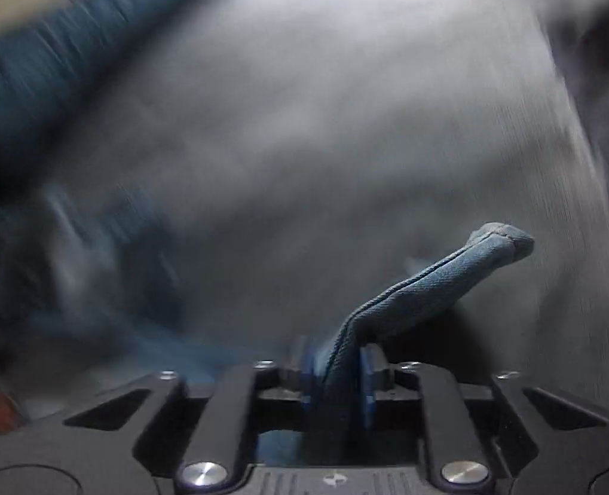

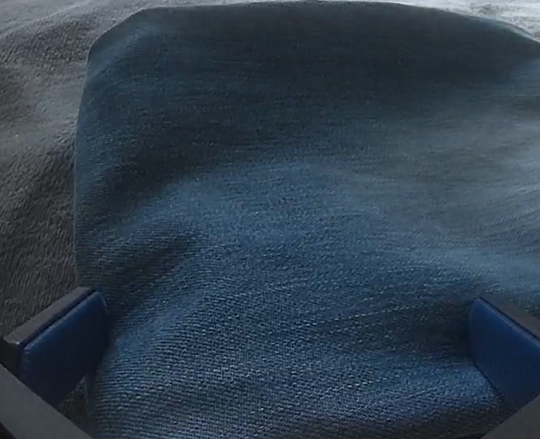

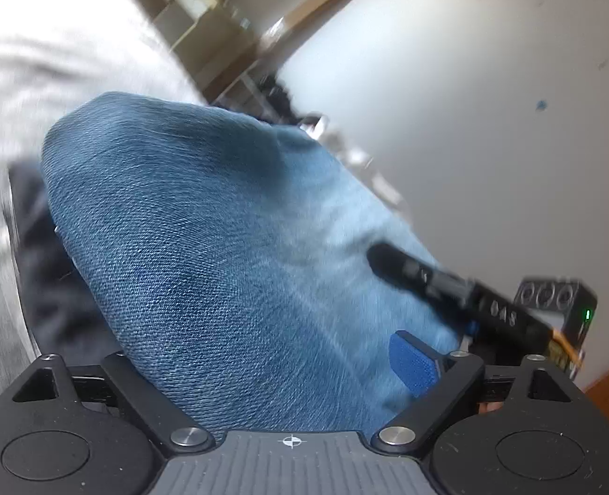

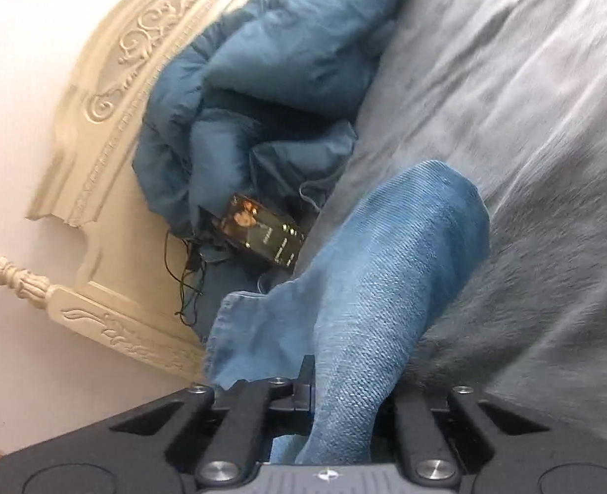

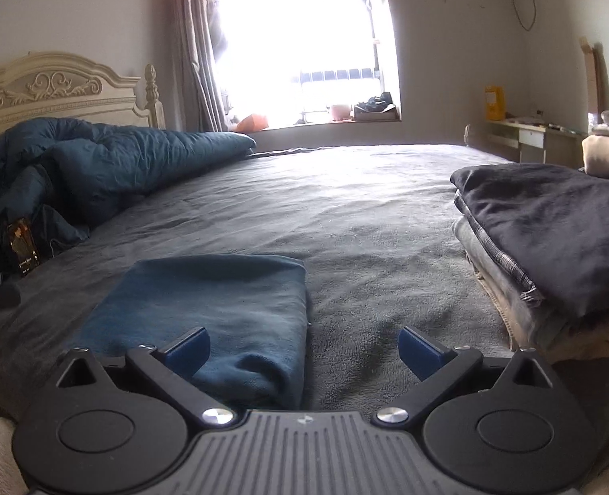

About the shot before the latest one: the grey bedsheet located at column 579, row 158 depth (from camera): 15.2 cm.
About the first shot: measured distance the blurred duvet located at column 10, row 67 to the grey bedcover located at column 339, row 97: 79.0 cm.
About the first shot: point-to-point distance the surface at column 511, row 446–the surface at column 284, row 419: 4.9 cm.
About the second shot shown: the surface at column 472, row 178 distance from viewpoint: 20.0 cm.
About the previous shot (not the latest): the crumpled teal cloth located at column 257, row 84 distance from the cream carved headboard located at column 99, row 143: 62.1 cm.
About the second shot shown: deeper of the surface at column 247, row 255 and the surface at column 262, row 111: The surface at column 262, row 111.
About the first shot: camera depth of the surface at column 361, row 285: 29.6 cm.
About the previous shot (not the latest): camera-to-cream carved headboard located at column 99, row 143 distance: 94.8 cm.
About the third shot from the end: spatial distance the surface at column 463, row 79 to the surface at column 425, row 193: 60.2 cm.
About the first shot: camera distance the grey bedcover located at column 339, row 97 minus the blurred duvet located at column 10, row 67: -31.0 cm.
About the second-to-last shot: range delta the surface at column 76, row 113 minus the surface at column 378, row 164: 49.1 cm.
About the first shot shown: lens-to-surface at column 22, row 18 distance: 95.8 cm.
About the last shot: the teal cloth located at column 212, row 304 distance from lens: 27.7 cm.
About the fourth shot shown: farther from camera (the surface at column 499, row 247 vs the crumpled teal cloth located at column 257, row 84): The crumpled teal cloth located at column 257, row 84.
